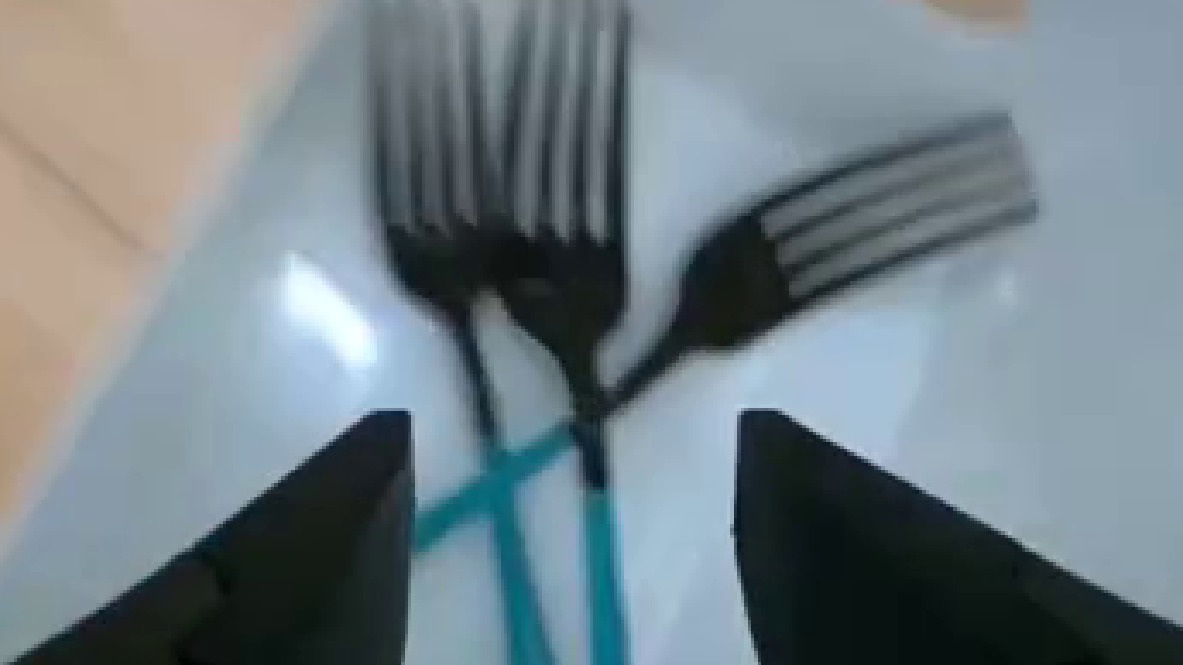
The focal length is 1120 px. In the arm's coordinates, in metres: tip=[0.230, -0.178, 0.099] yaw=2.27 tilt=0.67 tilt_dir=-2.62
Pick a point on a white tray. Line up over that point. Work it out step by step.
White tray: at (1050, 371)
Spot straight below the gripper: (466, 520)
Offset right in the picture ≈ 0.090 m
Offset up in the picture ≈ 0.021 m
Picture right, in the arm's axes = (cos(yaw), sin(yaw)) = (cos(2.27), sin(2.27)) = (-0.644, 0.765)
Picture up, in the arm's axes = (-sin(yaw), cos(yaw)) = (-0.765, -0.644)
Move = offset right × picture right + offset up × picture up = 0.090 × (-0.644, 0.765) + 0.021 × (-0.765, -0.644) = (-0.074, 0.055) m
Goal = tip + move = (0.230, -0.178) + (-0.074, 0.055) = (0.156, -0.123) m
Length of the move = √((-0.074)² + 0.055²) = 0.092 m
Lined up before the move (within 0.02 m)? 0.092 ≥ 0.02, so no
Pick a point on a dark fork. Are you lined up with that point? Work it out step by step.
Dark fork: at (564, 275)
Spot straight below the gripper: (466, 520)
Offset right in the picture ≈ 0.016 m
Offset up in the picture ≈ 0.042 m
Picture right, in the arm's axes = (cos(yaw), sin(yaw)) = (cos(2.27), sin(2.27)) = (-0.644, 0.765)
Picture up, in the arm's axes = (-sin(yaw), cos(yaw)) = (-0.765, -0.644)
Move = offset right × picture right + offset up × picture up = 0.016 × (-0.644, 0.765) + 0.042 × (-0.765, -0.644) = (-0.042, -0.015) m
Goal = tip + move = (0.230, -0.178) + (-0.042, -0.015) = (0.188, -0.193) m
Length of the move = √((-0.042)² + (-0.015)²) = 0.045 m
Lined up (within 0.02 m)? 0.045 ≥ 0.02, so no
